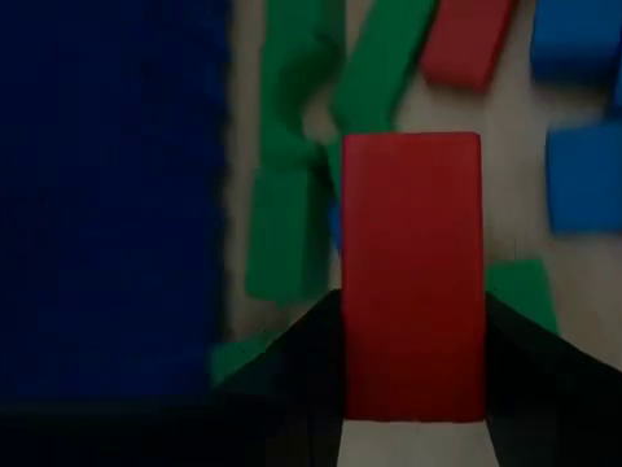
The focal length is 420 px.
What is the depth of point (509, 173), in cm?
18.1
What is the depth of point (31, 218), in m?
0.13
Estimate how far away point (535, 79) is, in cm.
17.4
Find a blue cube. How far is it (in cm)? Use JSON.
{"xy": [592, 153], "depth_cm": 14.9}
